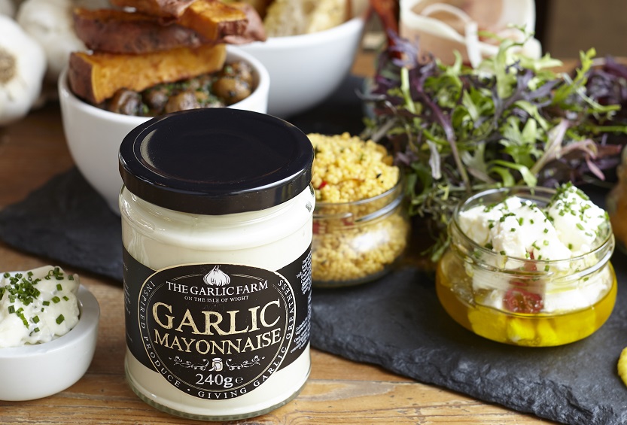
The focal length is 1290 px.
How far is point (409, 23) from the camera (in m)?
0.702
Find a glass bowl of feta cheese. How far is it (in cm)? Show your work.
Location: (529, 266)
Opposite edges: (437, 266), (610, 265)
Apparent size = √((610 − 437)² + (266 − 265)²) = 173 px
Real size ≈ 7.2 cm
Depth = focal length × real size ÷ apparent size = 1290 × 7.2 ÷ 173 = 53.7 cm
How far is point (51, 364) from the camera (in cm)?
50.3
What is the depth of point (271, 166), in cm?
47.8
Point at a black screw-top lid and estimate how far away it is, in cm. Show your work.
Location: (215, 160)
Opposite edges: (120, 162), (311, 160)
Apparent size = √((311 − 120)² + (162 − 160)²) = 191 px
Real size ≈ 7.1 cm
Depth = focal length × real size ÷ apparent size = 1290 × 7.1 ÷ 191 = 48.0 cm
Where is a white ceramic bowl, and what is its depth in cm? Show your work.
Location: (114, 127)
Opposite edges: (70, 150), (269, 76)
Apparent size = √((269 − 70)² + (150 − 76)²) = 212 px
Real size ≈ 9.9 cm
Depth = focal length × real size ÷ apparent size = 1290 × 9.9 ÷ 212 = 60.2 cm
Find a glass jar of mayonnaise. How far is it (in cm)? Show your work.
Location: (217, 262)
Opposite edges: (217, 108), (219, 420)
Apparent size = √((219 − 217)² + (420 − 108)²) = 312 px
Real size ≈ 11.7 cm
Depth = focal length × real size ÷ apparent size = 1290 × 11.7 ÷ 312 = 48.4 cm
